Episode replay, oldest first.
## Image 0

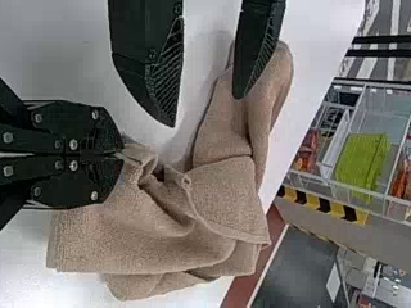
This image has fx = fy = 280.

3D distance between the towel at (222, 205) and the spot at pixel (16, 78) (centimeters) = 19.5
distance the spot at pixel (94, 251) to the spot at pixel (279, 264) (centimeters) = 324.3
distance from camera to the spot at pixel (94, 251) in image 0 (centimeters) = 22.4
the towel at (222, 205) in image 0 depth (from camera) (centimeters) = 27.3
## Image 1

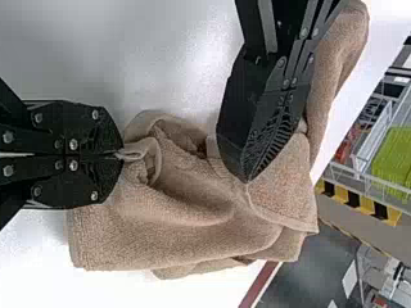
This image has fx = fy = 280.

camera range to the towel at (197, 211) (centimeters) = 23.7
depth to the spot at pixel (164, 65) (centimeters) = 21.9
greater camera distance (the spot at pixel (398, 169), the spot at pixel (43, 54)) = spot at pixel (398, 169)
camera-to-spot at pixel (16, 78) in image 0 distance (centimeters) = 19.1
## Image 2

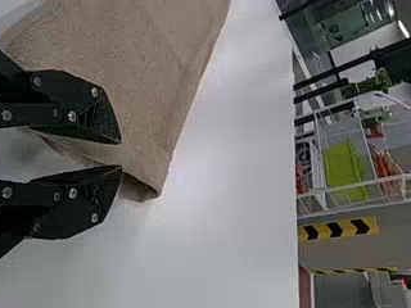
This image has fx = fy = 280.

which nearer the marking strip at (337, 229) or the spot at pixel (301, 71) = marking strip at (337, 229)
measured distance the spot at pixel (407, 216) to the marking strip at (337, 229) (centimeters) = 49.1
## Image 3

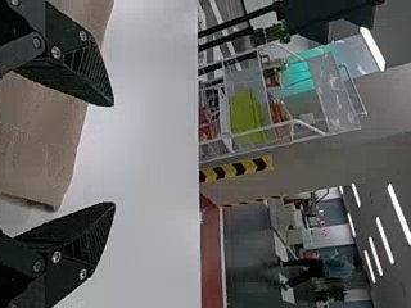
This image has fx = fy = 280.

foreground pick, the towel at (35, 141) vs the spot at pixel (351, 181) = towel at (35, 141)
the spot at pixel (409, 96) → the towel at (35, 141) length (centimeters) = 263.6
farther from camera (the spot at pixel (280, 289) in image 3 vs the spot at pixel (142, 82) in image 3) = spot at pixel (280, 289) in image 3
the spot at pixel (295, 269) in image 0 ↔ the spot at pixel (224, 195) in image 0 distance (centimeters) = 386.3
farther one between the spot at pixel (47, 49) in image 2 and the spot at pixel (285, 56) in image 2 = spot at pixel (285, 56) in image 2
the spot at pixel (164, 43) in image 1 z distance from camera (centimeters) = 21.2
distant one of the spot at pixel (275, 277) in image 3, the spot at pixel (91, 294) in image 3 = spot at pixel (275, 277) in image 3
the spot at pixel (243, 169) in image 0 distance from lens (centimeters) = 30.5
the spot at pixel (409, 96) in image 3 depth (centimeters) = 215.5
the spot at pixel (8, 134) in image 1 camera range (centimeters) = 12.1
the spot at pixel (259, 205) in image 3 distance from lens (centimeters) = 573.0
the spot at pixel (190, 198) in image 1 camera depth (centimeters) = 24.3
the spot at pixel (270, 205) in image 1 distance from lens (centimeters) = 24.7
